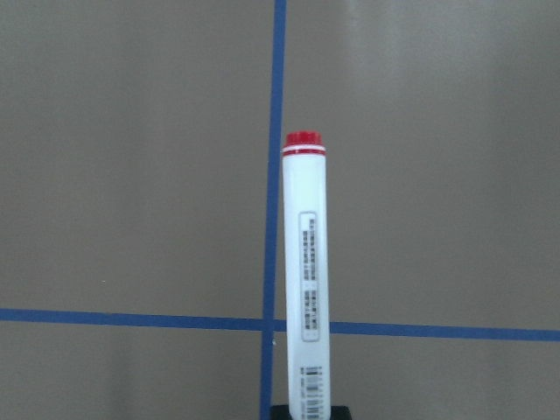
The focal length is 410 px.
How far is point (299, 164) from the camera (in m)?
0.138
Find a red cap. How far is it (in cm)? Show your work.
Location: (298, 140)
Endpoints: (285, 143), (321, 142)
Apparent span = √((321 − 285)² + (143 − 142)²) = 36 px
Actual span ≈ 1.2 cm
Distance from the camera = focal length × actual span / apparent span = 410 × 1.2 / 36 = 13.7 cm
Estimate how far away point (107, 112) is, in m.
0.343
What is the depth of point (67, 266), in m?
0.339
